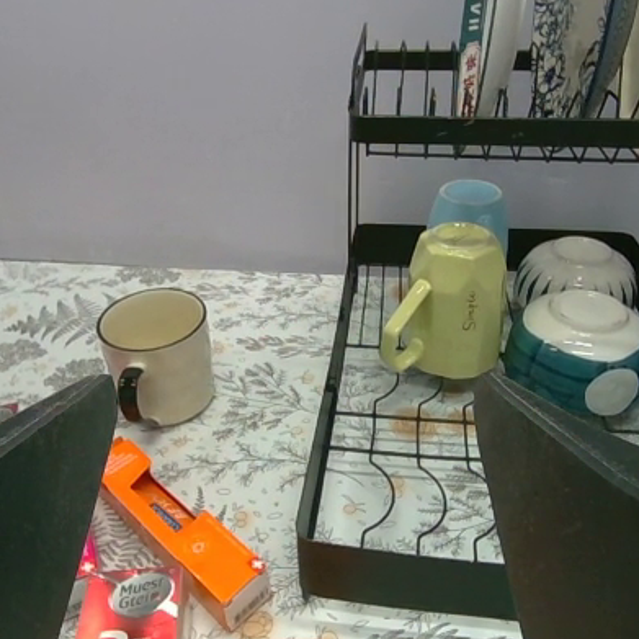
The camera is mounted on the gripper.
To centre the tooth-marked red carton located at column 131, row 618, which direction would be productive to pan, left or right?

Left

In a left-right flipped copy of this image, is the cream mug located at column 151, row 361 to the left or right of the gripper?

Right

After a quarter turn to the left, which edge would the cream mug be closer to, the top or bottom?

Bottom

